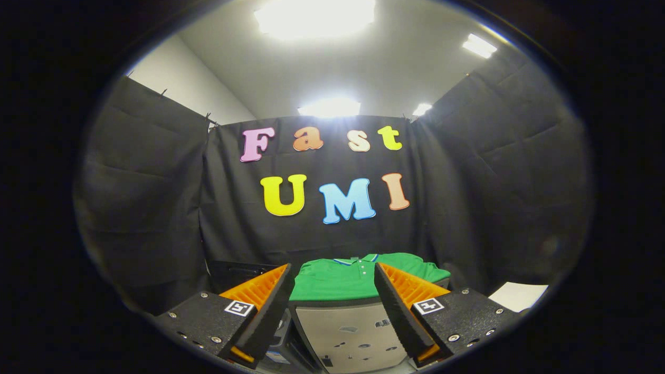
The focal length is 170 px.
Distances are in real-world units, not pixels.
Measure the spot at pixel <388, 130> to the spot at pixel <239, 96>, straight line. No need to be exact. roughly 96 inches
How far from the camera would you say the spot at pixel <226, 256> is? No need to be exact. roughly 34 inches
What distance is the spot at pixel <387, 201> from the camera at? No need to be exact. roughly 44 inches
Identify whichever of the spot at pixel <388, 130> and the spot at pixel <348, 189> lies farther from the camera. the spot at pixel <388, 130>
